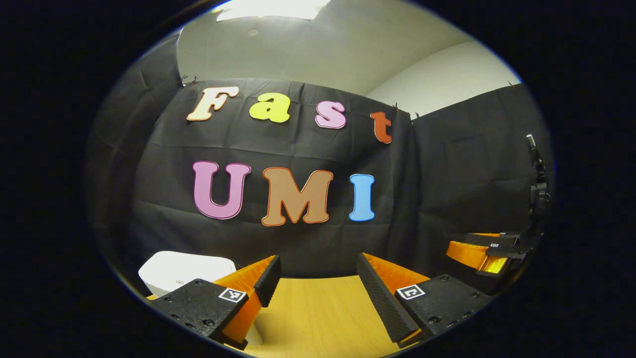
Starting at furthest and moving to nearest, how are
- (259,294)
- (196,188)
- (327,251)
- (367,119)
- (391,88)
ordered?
(391,88) > (367,119) > (327,251) > (196,188) > (259,294)

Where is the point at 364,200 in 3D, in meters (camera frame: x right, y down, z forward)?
(0.239, 0.113, 0.772)

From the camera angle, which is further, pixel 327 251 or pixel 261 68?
pixel 261 68

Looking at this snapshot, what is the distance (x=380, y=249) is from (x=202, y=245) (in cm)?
94.7

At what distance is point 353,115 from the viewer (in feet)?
2.809

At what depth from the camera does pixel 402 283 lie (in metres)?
0.075

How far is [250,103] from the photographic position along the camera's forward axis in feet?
2.359

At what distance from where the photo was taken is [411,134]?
3.053 ft

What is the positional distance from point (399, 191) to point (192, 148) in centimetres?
116.1

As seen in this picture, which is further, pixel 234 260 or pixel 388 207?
pixel 388 207

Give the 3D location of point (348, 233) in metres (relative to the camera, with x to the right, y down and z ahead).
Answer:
(0.154, 0.309, 0.749)

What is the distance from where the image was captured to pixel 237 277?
3.39 inches

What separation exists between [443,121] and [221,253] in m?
1.725

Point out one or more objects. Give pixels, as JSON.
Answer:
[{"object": "wooden desktop", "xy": [318, 323]}, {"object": "white garbage bin", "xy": [184, 271]}]

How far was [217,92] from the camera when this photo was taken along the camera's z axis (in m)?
0.667

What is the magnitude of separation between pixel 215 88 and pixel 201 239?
0.995 meters

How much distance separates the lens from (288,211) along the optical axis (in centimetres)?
68.4

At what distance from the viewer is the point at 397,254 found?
0.719 m
